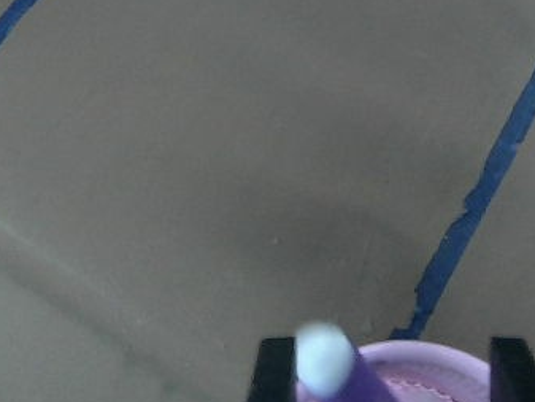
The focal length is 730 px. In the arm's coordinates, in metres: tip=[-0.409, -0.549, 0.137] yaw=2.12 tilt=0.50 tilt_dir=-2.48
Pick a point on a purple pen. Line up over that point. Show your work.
Purple pen: pixel (332, 369)
Spot straight below the gripper: (398, 382)
Offset right in the picture ≈ -0.016 m
Offset up in the picture ≈ 0.002 m
Picture right, in the arm's axes = (cos(yaw), sin(yaw)) = (cos(2.12), sin(2.12)) = (-0.522, 0.853)
Picture up, in the arm's axes = (-sin(yaw), cos(yaw)) = (-0.853, -0.522)
Move = offset right · picture right + offset up · picture up = -0.016 · (-0.522, 0.853) + 0.002 · (-0.853, -0.522) = (0.007, -0.015) m
New position = tip + move = (-0.409, -0.549) + (0.007, -0.015) = (-0.402, -0.564) m
Length of the move = √(0.007² + (-0.015)²) = 0.017 m
Lined up before moving (within 0.02 m)? 0.017 < 0.02, so yes
